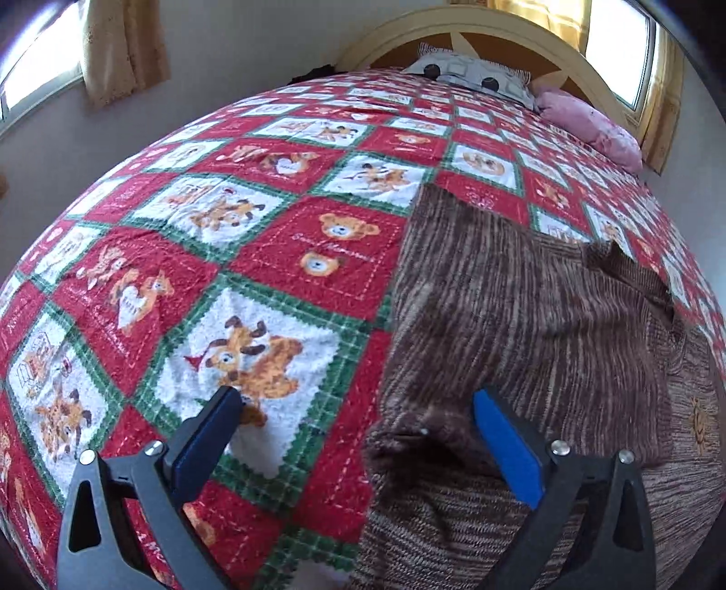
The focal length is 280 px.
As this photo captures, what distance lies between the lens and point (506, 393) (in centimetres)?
10.4

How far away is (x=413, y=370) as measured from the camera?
0.347ft

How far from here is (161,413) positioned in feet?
0.32

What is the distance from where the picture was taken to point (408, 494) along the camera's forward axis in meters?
0.08

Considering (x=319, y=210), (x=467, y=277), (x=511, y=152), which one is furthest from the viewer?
(x=511, y=152)

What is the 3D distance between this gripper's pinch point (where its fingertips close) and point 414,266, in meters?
0.07

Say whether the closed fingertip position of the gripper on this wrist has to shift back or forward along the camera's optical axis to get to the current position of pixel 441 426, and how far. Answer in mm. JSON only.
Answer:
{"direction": "back", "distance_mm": 45}

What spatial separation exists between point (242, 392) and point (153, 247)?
0.453 feet

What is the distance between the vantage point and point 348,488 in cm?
8.9

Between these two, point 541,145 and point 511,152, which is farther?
point 541,145

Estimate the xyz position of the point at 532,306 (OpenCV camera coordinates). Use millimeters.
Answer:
(98, -1, 131)

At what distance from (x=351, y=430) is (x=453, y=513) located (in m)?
0.05

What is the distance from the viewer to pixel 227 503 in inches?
3.13

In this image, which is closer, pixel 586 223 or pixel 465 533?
pixel 465 533

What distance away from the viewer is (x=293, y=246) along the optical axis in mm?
168

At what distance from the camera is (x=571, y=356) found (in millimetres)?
114

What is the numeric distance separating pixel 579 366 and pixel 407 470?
4.20 inches

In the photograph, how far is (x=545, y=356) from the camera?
0.374ft

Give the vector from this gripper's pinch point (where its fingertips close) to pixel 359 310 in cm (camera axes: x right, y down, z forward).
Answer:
(0.3, -3.4, 1.0)

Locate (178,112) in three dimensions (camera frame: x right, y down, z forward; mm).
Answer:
(-821, -912, 849)

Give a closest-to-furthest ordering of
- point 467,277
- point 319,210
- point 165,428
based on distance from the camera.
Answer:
point 165,428 → point 467,277 → point 319,210

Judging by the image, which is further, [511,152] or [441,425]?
[511,152]

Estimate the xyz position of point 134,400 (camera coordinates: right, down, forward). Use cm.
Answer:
(-10.7, 4.5, 9.9)

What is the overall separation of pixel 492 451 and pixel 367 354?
0.07 meters

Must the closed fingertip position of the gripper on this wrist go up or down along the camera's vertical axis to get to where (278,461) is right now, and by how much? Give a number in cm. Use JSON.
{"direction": "down", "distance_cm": 2.4}

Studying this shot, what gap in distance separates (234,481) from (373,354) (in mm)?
82

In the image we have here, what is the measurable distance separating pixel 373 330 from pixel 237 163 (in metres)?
0.23
